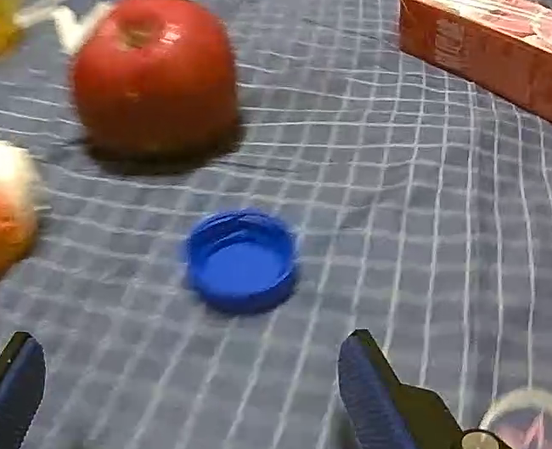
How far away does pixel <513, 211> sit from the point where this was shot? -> around 18.7cm
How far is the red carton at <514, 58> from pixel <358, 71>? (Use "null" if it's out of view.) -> around 8.0cm
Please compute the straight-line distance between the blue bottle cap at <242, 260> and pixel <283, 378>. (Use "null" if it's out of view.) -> around 4.5cm
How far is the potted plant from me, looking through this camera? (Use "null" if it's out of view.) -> null
